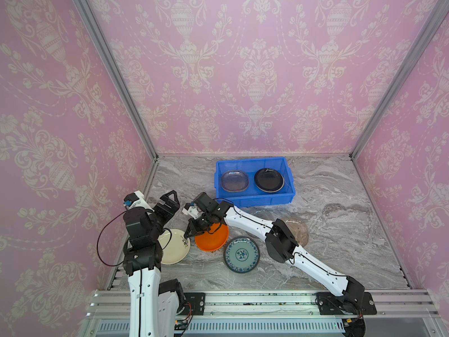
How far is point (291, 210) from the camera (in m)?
1.003
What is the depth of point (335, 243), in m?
0.898
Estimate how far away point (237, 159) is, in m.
1.219
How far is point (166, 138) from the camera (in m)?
1.186
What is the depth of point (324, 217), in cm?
98.1
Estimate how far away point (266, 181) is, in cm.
107.8
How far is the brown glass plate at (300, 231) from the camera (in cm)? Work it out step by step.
True size ~ 11.1 cm
Opposite edges: (293, 220), (306, 242)
Apparent size = sqrt((306 - 293)**2 + (242 - 220)**2) = 26 px
Focal length ~ 210 px
Depth = focal length * true size / apparent size = 210 * 11.1 / 26 = 89.7 cm
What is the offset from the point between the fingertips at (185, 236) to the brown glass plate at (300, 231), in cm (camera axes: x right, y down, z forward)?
50.9, -1.9, 2.2
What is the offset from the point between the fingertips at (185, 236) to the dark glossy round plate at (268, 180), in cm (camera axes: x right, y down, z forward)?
38.5, -24.1, 16.8
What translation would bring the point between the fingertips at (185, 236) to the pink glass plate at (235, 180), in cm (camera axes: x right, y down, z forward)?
21.5, -24.0, 17.9
